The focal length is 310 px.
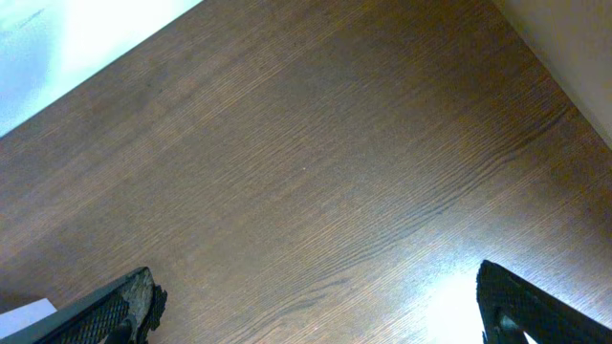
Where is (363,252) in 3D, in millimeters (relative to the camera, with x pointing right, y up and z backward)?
(77, -104, -392)

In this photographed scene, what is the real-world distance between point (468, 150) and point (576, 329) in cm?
37.8

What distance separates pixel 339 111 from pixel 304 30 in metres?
0.123

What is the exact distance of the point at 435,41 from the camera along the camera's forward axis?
0.412 metres

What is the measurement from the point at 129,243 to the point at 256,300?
0.601 ft

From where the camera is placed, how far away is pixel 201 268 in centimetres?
39.8

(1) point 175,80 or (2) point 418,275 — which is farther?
(1) point 175,80

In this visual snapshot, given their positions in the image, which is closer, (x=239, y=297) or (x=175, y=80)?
(x=239, y=297)

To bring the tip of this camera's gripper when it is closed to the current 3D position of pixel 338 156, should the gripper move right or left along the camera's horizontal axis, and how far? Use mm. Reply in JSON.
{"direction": "right", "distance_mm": 45}

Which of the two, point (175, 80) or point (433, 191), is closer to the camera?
point (433, 191)

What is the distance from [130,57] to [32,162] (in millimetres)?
195

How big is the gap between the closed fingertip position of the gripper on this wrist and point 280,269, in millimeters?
314

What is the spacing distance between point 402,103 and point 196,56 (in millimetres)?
285

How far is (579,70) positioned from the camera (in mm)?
368

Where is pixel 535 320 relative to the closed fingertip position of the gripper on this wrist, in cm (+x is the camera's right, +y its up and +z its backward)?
(5.1, 0.2, 2.7)

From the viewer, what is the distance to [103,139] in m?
0.418

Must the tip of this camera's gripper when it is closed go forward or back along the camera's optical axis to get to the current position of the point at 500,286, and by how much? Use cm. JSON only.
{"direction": "back", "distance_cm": 1.8}

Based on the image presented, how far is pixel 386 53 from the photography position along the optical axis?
1.357 feet

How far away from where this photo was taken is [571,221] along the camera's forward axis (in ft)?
1.261

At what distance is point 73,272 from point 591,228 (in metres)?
0.664

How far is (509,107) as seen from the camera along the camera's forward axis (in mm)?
400

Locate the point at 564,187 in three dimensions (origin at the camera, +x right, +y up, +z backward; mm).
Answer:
(331, -21, -388)

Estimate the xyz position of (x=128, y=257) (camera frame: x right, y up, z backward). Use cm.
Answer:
(-22.8, -11.3, -40.3)

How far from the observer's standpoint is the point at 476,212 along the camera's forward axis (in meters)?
0.390

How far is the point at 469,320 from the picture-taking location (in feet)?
1.244
